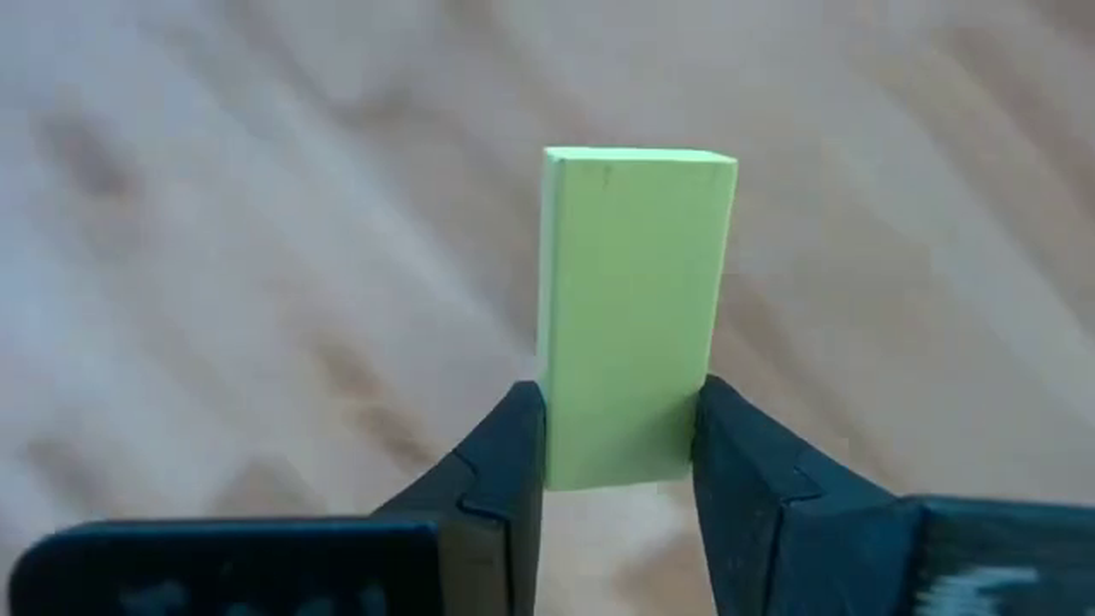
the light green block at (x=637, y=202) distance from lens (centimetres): 8.6
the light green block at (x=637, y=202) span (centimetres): 5.8
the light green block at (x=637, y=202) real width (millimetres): 29
